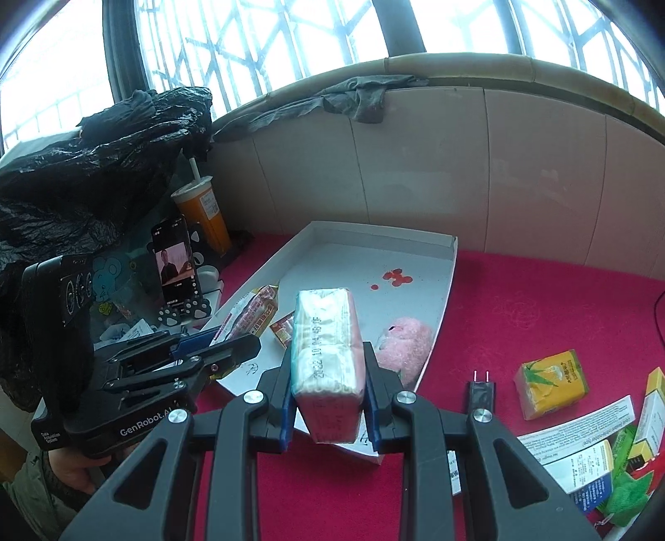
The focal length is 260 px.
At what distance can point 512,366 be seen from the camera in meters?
0.21

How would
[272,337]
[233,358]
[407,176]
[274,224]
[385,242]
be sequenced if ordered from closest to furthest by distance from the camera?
[233,358]
[272,337]
[407,176]
[385,242]
[274,224]

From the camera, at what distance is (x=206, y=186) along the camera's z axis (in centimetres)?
41.5

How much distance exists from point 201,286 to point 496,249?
0.49 meters

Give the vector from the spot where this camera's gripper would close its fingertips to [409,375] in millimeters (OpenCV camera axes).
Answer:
(65, 40, 65)

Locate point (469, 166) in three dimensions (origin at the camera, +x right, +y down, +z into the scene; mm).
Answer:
(194, -161, 291)

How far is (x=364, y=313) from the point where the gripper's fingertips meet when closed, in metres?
0.19

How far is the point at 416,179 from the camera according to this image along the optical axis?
1.117 feet

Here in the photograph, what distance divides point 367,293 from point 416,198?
16.6 centimetres

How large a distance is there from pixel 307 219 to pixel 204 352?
0.38 m

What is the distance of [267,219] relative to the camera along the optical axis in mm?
531

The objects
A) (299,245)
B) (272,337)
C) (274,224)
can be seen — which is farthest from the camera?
(274,224)

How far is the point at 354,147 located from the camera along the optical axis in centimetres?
35.1

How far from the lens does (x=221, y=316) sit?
31.5 centimetres

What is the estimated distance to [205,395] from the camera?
26.3 centimetres

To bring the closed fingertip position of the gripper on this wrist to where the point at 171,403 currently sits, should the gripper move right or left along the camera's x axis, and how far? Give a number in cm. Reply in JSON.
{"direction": "left", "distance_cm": 8.1}

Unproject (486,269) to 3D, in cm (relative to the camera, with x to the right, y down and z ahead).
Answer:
(23.0, -1.9, 32.4)

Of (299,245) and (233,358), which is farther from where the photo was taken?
(299,245)

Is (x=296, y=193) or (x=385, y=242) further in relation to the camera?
(x=296, y=193)

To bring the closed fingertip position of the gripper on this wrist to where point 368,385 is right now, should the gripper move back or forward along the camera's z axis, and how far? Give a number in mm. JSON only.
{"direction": "back", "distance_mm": 43}

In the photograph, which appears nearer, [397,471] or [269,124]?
[397,471]

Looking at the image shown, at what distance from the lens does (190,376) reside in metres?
0.12

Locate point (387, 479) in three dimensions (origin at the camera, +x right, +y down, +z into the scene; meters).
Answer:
(0.048, 0.163, 0.163)

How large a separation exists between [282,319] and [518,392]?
0.893ft

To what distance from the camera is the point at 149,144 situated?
276mm

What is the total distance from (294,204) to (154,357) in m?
0.39

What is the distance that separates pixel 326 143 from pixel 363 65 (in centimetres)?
14.6
